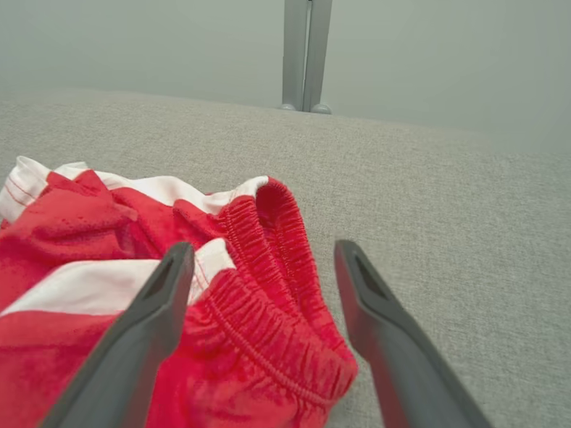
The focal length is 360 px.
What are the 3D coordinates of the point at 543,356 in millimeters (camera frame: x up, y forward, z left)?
(-61, 159, -110)

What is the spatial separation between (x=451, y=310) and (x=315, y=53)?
1.614 feet

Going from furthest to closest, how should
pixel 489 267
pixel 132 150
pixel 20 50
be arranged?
1. pixel 20 50
2. pixel 132 150
3. pixel 489 267

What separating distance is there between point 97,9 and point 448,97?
0.58m

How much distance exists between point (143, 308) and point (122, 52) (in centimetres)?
65.9

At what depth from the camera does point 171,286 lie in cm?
8.5

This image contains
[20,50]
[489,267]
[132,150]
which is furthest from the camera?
[20,50]

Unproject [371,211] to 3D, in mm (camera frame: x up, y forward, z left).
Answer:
(2, 222, -51)

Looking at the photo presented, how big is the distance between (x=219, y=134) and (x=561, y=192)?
0.802ft

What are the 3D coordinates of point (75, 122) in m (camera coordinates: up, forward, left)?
(0.079, 0.291, 0.180)

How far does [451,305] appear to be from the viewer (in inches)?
6.86

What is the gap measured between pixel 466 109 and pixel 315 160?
42.3 centimetres

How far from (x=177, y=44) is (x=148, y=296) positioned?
1.979ft

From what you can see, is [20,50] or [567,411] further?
[20,50]

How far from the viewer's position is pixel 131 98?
0.33m

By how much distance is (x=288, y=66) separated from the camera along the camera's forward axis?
22.87 inches

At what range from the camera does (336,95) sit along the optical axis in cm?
60.1

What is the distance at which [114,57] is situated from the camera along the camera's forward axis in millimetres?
610

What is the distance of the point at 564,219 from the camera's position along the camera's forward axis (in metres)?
0.23

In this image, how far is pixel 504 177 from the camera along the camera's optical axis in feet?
0.86

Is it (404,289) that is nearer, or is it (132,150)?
(404,289)

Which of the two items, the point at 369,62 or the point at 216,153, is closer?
the point at 216,153

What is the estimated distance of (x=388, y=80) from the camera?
57.2 centimetres
